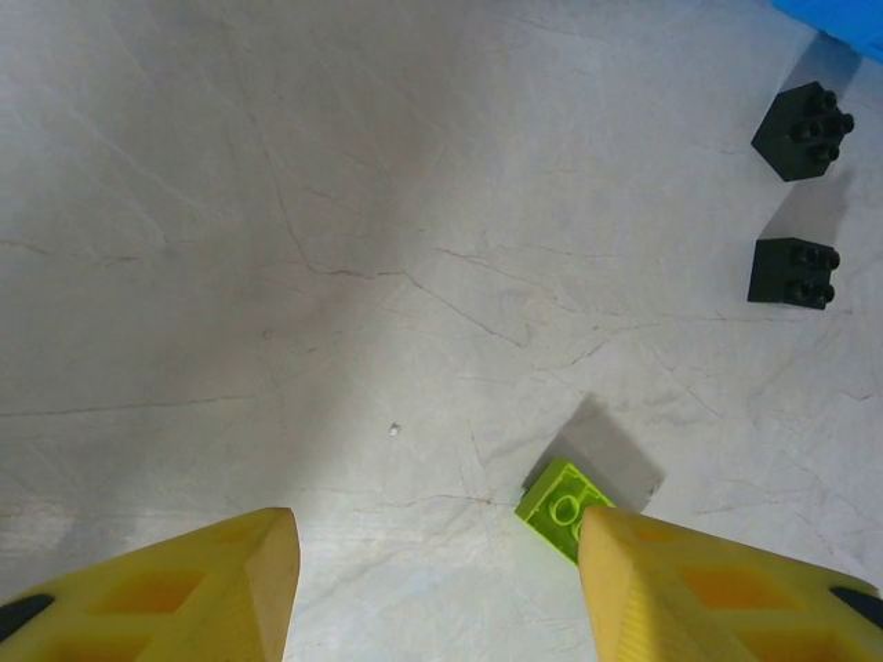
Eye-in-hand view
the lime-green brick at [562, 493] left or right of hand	right
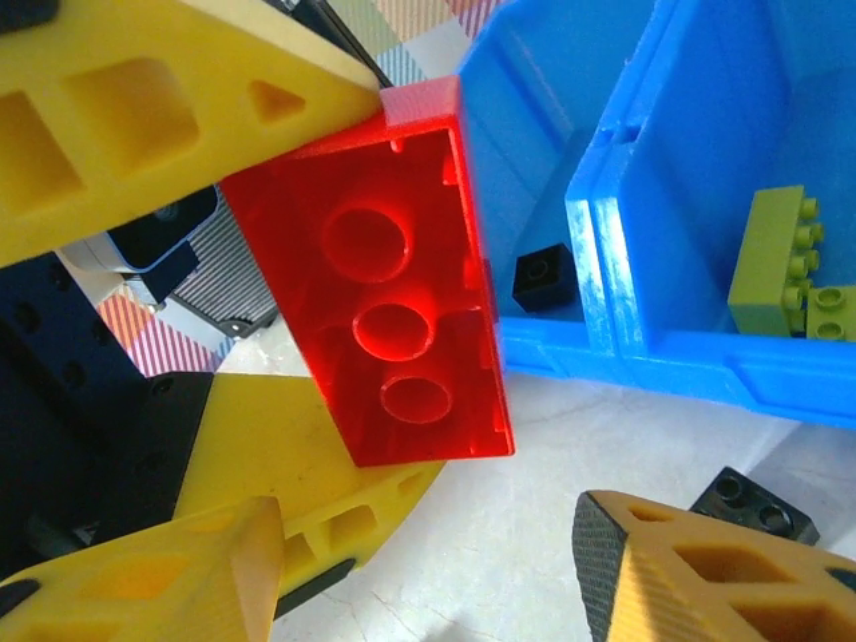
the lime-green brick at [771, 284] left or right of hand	right
